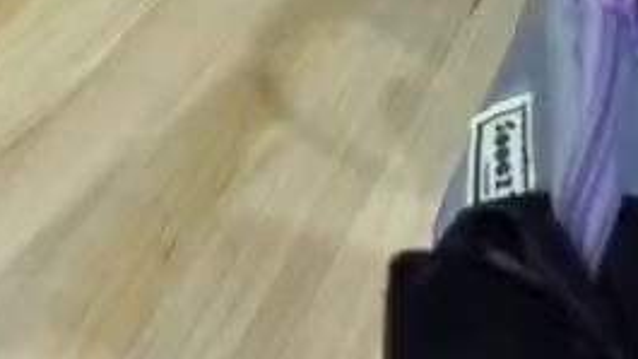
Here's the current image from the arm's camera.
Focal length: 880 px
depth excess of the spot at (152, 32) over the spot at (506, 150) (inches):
7
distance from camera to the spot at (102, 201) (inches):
13
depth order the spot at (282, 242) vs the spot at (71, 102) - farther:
spot at (71, 102)
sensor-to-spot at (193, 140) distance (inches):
13
